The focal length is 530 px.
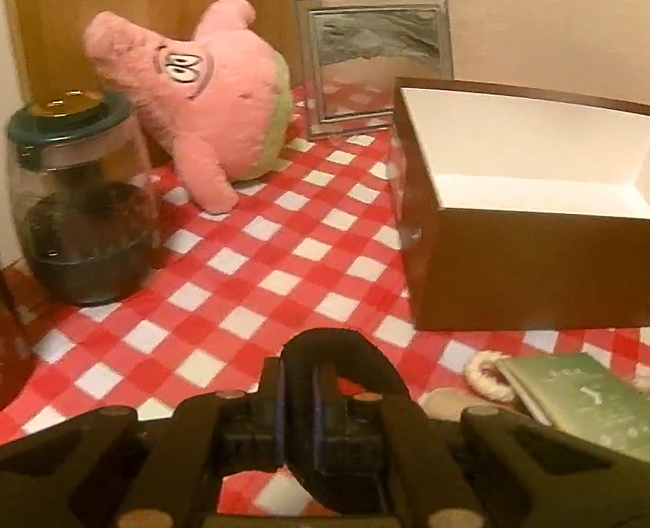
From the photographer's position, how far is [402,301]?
1.451 feet

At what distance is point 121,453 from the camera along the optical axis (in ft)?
0.268

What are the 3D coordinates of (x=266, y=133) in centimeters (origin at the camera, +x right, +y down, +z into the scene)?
(-5.8, -13.1, 51.9)

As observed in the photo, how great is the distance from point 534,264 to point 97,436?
347mm

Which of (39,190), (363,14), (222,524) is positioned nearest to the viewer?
(222,524)

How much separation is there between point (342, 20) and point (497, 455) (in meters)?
0.612

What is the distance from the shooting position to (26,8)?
0.360 m

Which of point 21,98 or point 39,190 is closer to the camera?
point 39,190

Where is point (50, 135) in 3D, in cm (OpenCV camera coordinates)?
(-19.3, -9.0, 33.2)

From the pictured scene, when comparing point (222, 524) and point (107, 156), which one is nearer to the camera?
point (222, 524)

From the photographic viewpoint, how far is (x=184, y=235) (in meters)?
0.497

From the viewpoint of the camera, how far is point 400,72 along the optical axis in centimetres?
65.0

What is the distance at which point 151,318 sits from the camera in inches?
16.34

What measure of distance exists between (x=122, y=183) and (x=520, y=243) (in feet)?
0.980

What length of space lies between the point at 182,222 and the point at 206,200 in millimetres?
33

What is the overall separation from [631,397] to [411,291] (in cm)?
19.8

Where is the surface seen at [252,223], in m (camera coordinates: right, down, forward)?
(-0.071, -0.040, 0.515)

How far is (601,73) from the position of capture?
0.599 meters

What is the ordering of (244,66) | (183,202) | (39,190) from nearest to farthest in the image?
(39,190) < (244,66) < (183,202)

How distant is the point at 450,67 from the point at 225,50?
1.086ft

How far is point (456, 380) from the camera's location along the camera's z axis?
382mm

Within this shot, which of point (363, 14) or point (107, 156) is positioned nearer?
point (107, 156)

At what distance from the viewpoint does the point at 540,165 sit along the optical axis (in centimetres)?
58.7
